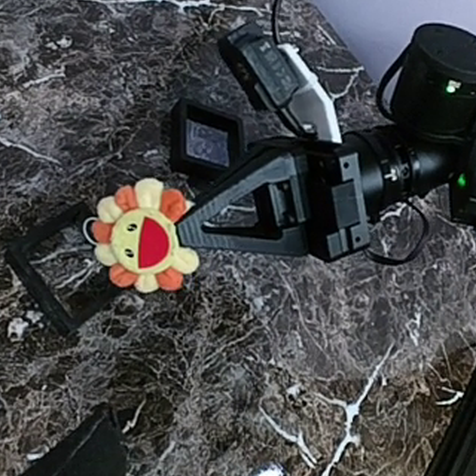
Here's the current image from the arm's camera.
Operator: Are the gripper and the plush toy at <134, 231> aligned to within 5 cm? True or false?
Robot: False
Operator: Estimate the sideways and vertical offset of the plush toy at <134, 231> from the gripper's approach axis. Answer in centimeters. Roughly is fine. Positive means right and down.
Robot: (-9, 5)
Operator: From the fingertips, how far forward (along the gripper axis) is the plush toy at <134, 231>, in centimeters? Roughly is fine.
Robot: 18
